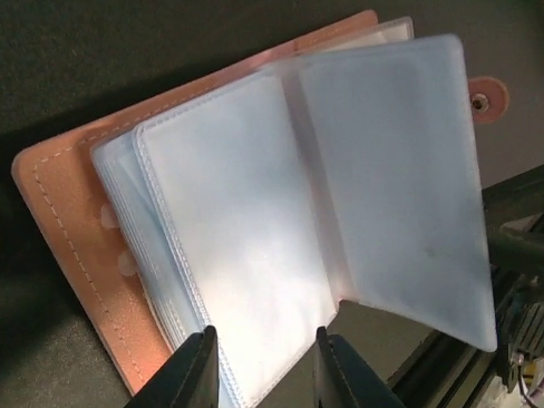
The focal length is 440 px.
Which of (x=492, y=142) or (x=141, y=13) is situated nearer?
(x=141, y=13)

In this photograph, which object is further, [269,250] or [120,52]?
[269,250]

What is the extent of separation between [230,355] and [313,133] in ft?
0.24

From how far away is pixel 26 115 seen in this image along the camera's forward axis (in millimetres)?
94

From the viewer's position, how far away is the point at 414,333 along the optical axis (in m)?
0.25

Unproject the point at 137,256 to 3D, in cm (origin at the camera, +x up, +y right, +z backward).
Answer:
(-1.3, -3.3, -10.6)

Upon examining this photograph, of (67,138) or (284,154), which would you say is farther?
(284,154)

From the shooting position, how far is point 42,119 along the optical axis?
9.6 cm

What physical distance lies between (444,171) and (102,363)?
0.10 metres

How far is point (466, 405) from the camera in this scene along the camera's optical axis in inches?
12.49

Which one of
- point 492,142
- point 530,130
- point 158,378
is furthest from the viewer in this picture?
point 530,130

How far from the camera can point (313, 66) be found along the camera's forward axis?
5.28 inches

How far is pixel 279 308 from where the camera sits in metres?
0.14

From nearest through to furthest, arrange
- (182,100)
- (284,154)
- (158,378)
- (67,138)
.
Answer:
(158,378) < (67,138) < (182,100) < (284,154)

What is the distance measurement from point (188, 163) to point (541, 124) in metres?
0.42

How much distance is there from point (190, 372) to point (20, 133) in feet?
0.21

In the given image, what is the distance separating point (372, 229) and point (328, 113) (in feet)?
0.13

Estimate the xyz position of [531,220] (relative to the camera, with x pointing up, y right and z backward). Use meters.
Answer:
(-0.016, 0.251, -0.425)

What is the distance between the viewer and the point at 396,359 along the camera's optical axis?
9.18 inches

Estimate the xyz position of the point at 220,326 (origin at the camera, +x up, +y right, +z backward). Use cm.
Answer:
(-3.4, -1.5, -12.3)

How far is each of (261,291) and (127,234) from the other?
48 millimetres

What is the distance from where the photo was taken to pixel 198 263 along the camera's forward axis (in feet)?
0.38

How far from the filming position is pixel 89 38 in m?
0.10
